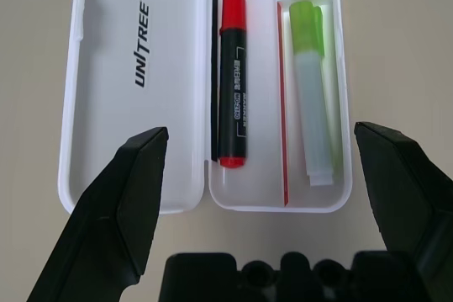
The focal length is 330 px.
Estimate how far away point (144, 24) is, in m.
0.197
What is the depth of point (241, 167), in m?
0.209
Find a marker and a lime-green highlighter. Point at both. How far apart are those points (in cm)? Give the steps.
Marker: at (232, 122), depth ~ 20.5 cm
Lime-green highlighter: at (305, 17), depth ~ 19.9 cm
Gap in the image plane ~ 7.7 cm
Depth gap = 20.5 - 19.9 = 0.6 cm
Distance = sqrt(gap in the image plane**2 + depth gap**2) = sqrt(7.7**2 + 0.6**2) = 7.7 cm
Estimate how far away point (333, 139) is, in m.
0.195
